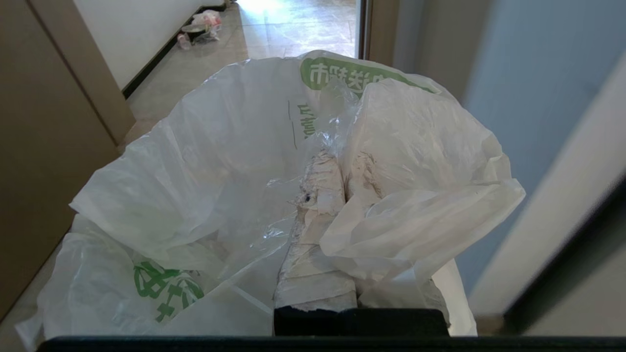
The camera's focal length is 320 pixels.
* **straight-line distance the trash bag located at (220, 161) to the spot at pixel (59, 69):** 1.10 m.
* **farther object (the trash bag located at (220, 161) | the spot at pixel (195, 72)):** The spot at pixel (195, 72).
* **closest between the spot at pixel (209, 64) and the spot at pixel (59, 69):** The spot at pixel (59, 69).
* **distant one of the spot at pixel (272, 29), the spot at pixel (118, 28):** The spot at pixel (272, 29).
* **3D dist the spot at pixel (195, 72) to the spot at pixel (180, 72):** 0.09 m.
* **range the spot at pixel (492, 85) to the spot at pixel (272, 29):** 2.02 m.
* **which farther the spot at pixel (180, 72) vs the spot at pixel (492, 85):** The spot at pixel (180, 72).
